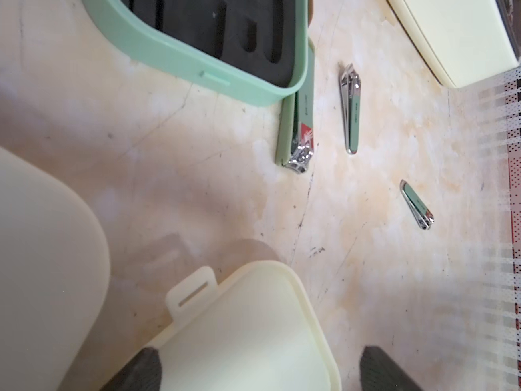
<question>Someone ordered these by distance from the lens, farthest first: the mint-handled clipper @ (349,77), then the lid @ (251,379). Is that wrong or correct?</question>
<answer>correct</answer>
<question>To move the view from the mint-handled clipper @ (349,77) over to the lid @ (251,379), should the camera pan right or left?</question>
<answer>left</answer>
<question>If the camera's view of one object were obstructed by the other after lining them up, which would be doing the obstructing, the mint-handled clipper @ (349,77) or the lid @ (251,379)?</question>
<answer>the lid</answer>
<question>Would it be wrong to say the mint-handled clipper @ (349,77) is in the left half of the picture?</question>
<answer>yes</answer>
